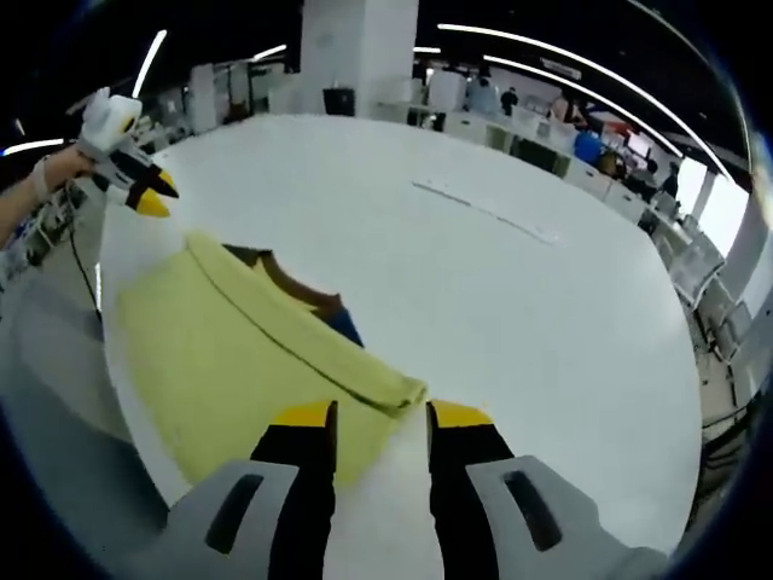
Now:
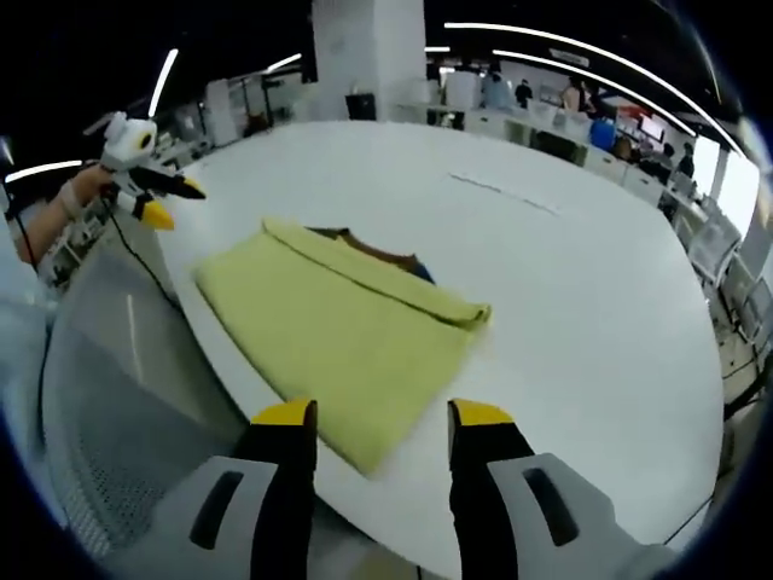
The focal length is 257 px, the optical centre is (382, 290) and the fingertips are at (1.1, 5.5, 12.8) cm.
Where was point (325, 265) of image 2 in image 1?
[233, 302]
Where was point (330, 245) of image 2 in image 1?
[243, 274]
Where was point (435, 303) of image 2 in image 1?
[352, 378]
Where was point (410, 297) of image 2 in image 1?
[322, 364]
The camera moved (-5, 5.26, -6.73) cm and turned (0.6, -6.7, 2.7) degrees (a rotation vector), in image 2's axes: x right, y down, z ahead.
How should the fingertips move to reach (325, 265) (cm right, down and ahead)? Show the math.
In image 1: (233, 302)
Lens distortion: too large to triangulate
Depth ≈ 31.0 cm
Right of the camera ≈ -7.0 cm
Down from the camera ≈ -3.1 cm
From the fingertips = (right, down, depth) - fingertips = (-7.0, -3.1, 31.0) - (1.1, 5.5, 12.8) = (-8.1, -8.6, 18.2) cm
If I closed now, would that point be between the fingertips? no
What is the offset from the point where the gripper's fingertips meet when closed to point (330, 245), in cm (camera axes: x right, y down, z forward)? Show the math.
In image 1: (243, 274)
Lens distortion: too large to triangulate
Depth ≈ 33.6 cm
Right of the camera ≈ -6.9 cm
Down from the camera ≈ -6.0 cm
From the fingertips = (right, down, depth) - fingertips = (-6.9, -6.0, 33.6) - (1.1, 5.5, 12.8) = (-8.0, -11.5, 20.8) cm
If I closed now, would that point be between the fingertips? no
